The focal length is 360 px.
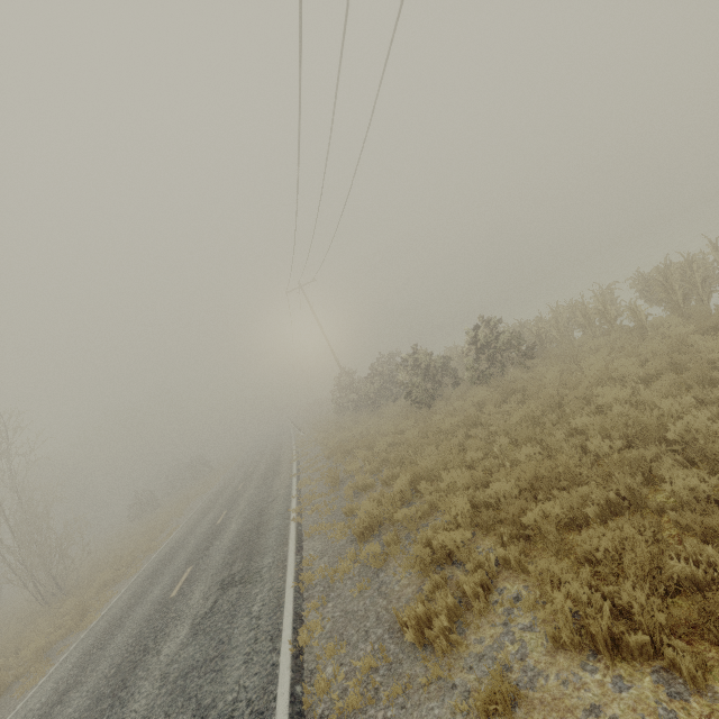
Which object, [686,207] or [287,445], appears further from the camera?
[686,207]

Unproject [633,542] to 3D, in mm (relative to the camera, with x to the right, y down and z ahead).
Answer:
(3103, 2071, 4078)

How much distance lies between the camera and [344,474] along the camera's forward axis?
13.8 meters

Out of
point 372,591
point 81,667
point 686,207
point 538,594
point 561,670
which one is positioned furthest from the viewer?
point 686,207

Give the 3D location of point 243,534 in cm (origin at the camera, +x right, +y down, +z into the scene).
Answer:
(-396, 595, 1223)

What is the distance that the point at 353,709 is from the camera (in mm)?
4164

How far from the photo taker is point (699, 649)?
316 cm

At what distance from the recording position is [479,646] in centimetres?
411

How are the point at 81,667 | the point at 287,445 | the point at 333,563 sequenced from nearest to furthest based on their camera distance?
the point at 333,563
the point at 81,667
the point at 287,445

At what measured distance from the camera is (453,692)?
3.76m

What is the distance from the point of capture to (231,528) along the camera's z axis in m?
13.6

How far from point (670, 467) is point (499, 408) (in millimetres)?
6616

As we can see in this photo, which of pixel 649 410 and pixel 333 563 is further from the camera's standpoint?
pixel 333 563

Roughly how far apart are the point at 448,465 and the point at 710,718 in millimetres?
5962

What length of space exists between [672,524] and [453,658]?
10.3ft

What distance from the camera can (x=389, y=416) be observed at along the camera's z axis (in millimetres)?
19203

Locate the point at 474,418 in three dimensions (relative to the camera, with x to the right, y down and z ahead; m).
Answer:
(3.63, 1.86, 11.32)

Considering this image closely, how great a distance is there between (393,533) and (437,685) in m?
3.21

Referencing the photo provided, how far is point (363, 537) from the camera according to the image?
7.90 meters

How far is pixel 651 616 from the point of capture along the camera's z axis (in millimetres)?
3270

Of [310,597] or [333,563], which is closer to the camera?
[310,597]

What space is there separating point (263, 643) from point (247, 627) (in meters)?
0.83
